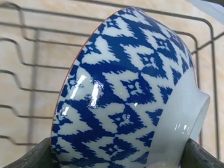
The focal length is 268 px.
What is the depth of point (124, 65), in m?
0.12
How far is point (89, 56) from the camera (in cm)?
11.3
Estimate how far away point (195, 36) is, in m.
0.41
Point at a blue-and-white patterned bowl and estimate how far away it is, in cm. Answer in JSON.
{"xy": [125, 96], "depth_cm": 11.3}
